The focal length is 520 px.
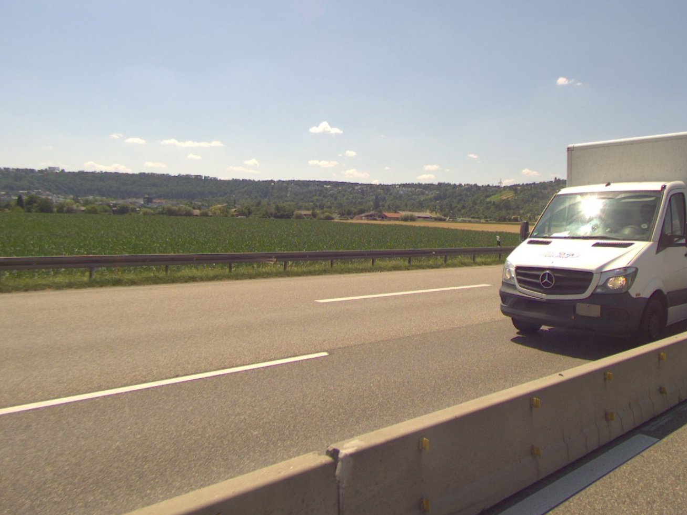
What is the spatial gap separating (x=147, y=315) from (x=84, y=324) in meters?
1.07

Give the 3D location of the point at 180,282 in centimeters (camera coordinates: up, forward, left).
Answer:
(-64, 1457, 447)

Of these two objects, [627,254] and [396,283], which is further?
[396,283]

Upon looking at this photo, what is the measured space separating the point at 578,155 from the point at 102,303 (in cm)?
939

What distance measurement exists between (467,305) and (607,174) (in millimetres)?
3452

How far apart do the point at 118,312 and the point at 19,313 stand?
1535 mm

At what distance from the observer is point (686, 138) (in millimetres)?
7716

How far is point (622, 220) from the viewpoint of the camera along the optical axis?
27.4 feet

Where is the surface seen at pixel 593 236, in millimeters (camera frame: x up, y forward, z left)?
(278, 7143, -3474)

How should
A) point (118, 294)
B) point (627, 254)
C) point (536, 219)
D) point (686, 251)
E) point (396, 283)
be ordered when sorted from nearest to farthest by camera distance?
point (627, 254) → point (686, 251) → point (536, 219) → point (118, 294) → point (396, 283)

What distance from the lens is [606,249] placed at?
21.9 ft

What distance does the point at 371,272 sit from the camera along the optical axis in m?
18.1

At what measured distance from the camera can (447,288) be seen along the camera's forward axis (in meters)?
13.4

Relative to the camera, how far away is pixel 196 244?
44.6 m

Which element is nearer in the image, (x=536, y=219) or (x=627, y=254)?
(x=627, y=254)

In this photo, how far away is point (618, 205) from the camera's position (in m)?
8.48

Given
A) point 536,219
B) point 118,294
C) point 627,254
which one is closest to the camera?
point 627,254

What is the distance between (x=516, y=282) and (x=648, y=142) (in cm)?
326

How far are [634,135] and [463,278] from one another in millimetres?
8275

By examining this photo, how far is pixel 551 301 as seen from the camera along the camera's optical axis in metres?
7.14

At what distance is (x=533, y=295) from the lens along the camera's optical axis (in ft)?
23.4

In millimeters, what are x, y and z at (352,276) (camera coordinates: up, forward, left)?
(-570, 16598, -305)

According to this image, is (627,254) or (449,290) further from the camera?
(449,290)
